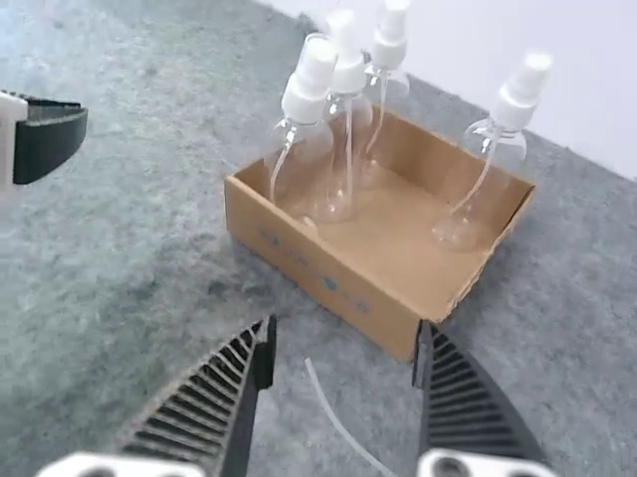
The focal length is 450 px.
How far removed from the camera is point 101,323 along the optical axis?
29.3cm

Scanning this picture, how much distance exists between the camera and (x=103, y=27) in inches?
23.10

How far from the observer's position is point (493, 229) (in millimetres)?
390

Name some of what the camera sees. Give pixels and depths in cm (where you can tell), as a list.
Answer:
- cardboard box (328, 279): 30.3 cm
- thin clear tube (340, 427)

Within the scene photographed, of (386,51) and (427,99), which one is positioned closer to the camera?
(386,51)

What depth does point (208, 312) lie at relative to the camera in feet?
1.012

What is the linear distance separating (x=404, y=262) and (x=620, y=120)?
0.286 m

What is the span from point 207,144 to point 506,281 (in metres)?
0.303

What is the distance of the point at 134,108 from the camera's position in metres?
0.467

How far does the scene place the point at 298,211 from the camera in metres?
0.385

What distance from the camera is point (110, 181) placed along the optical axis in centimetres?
38.4

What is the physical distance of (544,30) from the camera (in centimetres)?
45.3

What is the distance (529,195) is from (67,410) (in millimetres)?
355

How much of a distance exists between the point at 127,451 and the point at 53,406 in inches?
8.95

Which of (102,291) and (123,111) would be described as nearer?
(102,291)

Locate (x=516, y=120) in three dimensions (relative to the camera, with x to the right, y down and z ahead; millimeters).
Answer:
(124, -79, 297)

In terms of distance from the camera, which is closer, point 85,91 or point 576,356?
point 576,356

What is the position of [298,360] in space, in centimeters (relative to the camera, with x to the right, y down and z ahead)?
(-2.0, 8.0, 29.7)
